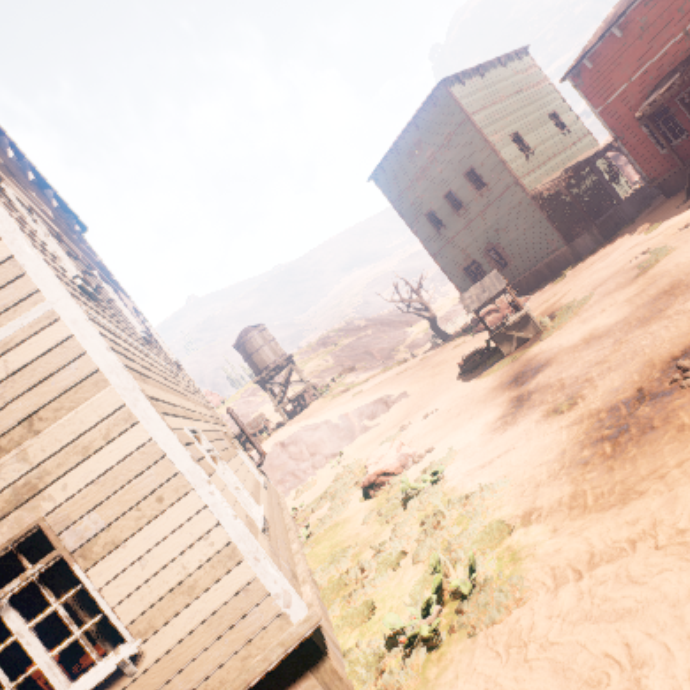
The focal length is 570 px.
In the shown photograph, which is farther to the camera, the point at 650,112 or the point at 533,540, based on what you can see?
the point at 650,112

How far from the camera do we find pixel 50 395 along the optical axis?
18.7 feet

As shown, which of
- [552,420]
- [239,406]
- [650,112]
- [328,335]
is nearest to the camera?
[552,420]

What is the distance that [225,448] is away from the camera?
10.7m

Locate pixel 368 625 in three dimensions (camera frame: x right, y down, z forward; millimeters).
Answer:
(330, 3496, 7139)

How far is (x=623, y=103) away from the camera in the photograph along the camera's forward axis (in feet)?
75.6

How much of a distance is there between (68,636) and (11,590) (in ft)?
24.5

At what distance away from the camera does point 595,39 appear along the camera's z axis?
73.9 feet

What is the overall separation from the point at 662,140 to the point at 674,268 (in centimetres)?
1191

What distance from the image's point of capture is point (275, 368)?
38.3 metres

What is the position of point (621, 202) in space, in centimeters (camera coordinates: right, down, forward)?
(1377, -706, 2699)

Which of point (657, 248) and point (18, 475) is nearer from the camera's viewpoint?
point (18, 475)

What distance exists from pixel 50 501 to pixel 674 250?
45.9ft

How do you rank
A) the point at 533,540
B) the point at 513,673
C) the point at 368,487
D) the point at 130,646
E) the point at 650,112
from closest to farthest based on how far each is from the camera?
1. the point at 513,673
2. the point at 130,646
3. the point at 533,540
4. the point at 368,487
5. the point at 650,112

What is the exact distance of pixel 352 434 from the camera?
23.4 metres

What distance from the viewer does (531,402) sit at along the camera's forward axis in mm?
10912

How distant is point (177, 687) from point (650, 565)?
437cm

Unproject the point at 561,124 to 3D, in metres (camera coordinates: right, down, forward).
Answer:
(12.18, -12.30, 30.58)

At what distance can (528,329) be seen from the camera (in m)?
17.1

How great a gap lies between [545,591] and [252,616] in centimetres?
281

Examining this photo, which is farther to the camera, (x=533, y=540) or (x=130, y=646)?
(x=533, y=540)

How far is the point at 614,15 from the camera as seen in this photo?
21845 millimetres

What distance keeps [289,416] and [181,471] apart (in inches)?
1338
